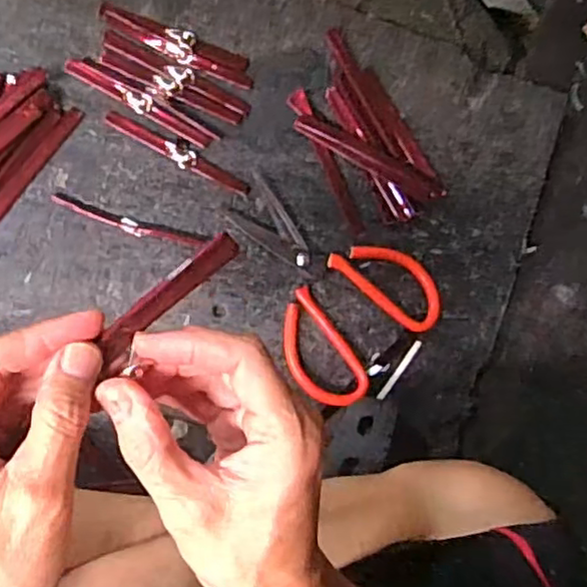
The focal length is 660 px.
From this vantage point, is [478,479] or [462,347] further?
[462,347]

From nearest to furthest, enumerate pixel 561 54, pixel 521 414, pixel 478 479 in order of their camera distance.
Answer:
1. pixel 478 479
2. pixel 521 414
3. pixel 561 54

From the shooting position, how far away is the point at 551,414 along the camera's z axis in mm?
659

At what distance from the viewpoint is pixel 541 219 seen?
2.205 ft

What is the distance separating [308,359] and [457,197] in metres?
0.206

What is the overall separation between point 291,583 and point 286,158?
1.357ft

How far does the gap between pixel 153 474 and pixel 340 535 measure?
0.722ft

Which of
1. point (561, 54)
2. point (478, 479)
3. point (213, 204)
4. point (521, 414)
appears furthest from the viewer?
point (561, 54)

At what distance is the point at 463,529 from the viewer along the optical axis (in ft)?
1.378

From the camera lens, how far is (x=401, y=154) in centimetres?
61.9

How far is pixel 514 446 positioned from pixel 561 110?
32.6 cm

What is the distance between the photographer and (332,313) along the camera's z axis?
1.958 ft

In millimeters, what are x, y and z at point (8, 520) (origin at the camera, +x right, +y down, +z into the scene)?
(-106, 85, 235)

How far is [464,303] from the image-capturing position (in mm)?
623

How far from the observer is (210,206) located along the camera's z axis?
0.589 m

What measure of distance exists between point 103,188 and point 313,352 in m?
0.236

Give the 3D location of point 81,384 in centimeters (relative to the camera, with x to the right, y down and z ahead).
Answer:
(-8.6, 3.7, 25.8)

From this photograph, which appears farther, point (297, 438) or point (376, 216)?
point (376, 216)

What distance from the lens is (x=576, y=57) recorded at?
0.715 m

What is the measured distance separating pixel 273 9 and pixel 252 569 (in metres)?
0.520

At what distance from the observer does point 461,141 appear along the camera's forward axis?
0.637m

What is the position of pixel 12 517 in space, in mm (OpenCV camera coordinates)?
(-105, 84, 236)

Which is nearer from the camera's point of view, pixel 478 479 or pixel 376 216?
pixel 478 479
